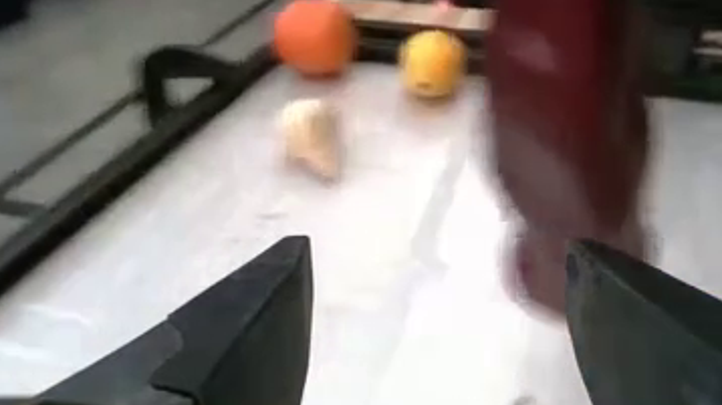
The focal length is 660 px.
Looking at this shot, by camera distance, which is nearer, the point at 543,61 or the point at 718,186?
the point at 543,61

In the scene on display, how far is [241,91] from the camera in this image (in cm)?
59.2

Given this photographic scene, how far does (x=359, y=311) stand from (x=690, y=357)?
30.0 centimetres

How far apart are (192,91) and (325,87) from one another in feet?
0.40

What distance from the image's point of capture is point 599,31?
0.11 metres

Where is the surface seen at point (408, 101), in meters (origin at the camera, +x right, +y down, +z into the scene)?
(0.042, -0.089, 0.567)

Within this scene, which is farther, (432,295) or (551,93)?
(432,295)

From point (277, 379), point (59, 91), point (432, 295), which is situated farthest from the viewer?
point (59, 91)

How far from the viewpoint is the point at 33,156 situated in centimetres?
216.7

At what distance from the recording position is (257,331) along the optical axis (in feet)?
0.24

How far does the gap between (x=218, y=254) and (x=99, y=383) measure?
35.3cm

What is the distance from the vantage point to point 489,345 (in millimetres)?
339

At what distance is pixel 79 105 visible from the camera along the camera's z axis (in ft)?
8.10

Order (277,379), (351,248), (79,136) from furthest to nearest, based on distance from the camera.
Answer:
(79,136) → (351,248) → (277,379)

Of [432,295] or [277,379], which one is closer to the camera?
[277,379]

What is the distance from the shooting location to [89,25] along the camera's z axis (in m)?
3.18

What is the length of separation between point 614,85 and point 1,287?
1.247 feet

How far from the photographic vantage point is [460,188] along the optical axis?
45.5cm

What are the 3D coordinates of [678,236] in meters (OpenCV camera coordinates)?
(0.198, 0.021, 0.404)

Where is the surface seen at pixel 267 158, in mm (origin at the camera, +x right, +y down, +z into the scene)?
(-71, -35, 500)

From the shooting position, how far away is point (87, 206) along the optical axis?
44.1cm

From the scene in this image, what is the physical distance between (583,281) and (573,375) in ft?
0.81

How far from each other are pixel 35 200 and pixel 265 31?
1384 mm
